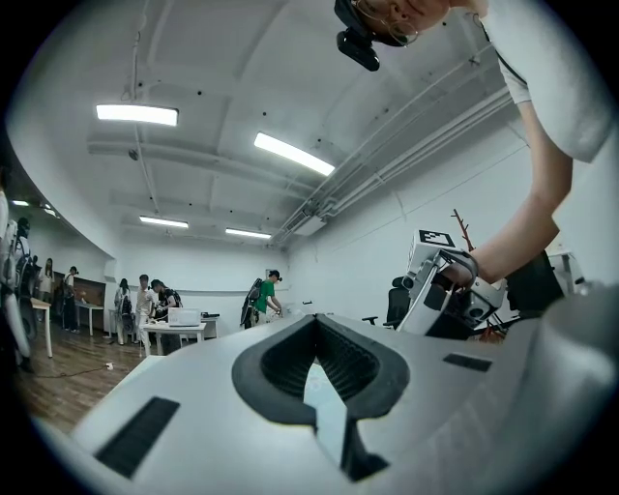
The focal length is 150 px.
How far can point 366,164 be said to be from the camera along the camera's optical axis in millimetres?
2790

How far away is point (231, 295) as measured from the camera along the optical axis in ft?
12.866

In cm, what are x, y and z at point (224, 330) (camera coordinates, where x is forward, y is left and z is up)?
(342.9, 244.5, -240.6)

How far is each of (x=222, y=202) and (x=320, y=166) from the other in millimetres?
2626

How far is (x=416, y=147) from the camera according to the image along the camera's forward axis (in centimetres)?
177.4

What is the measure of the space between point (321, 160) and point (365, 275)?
2342 mm

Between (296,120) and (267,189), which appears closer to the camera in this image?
(296,120)

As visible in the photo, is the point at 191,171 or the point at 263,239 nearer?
the point at 191,171

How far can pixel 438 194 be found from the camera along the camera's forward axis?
196.6 centimetres

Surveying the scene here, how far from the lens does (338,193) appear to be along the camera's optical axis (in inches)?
135.95

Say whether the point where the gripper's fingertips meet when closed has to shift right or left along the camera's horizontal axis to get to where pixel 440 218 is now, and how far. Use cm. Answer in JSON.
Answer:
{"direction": "right", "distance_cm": 211.0}

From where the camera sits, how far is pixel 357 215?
3335 mm

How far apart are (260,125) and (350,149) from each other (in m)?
1.754

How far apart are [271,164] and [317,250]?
2.600 meters

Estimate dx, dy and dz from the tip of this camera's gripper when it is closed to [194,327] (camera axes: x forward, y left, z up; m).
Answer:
(1.359, 1.541, -1.030)

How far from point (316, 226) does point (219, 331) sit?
4.024 m

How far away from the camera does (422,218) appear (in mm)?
2182

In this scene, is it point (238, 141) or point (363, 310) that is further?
point (363, 310)

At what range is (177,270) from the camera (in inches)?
125.53

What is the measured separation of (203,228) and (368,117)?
4.864 m

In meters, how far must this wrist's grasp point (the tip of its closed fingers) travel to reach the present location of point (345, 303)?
3.452

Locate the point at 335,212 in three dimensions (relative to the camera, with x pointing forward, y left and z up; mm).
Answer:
(3308, -540, 759)

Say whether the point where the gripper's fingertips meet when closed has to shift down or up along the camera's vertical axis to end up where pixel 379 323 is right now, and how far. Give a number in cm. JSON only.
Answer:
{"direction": "down", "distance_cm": 147.2}

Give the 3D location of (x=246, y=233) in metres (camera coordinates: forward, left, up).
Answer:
(3.640, 1.718, 0.303)

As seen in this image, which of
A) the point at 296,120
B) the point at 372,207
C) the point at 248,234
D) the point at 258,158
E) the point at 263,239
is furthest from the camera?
the point at 263,239

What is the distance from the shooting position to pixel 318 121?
6.729 feet

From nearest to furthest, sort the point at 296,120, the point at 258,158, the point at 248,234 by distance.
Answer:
the point at 296,120
the point at 258,158
the point at 248,234
